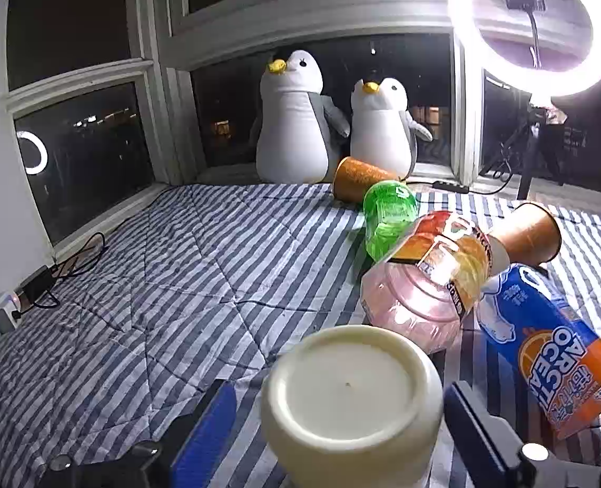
(1) How far from the camera would you say the cream cup at pixel 358,427 is in centimeters? Number only.
Solution: 8.9
(2) From the camera, how far is the pink bottle at pixel 422,290 in centimeters? Number only.
Solution: 19.3
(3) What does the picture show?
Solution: A cream, rounded object sits between gripper fingers over a striped quilted cloth, with bottles, brown cups and two plush penguins beyond it.
(4) How far does the camera sit from the green bottle at pixel 387,214 in centimeters? Number only.
Solution: 32.4
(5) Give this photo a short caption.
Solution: Gripper, bottles and penguins by night windows
(6) Tell me the distance from the viewpoint to the striped bedspread at pixel 211,269. [centimeters] Number only.
Solution: 39.3
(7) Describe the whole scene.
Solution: A quilted cloth with dark and white stripes covers a surface beside windows that look out on the dark. Several bottles and brown cups lie on the right side, and a cream object is between the gripper fingers in front. Two plush penguins sit by the window, and a glowing ring light stands at the upper right.
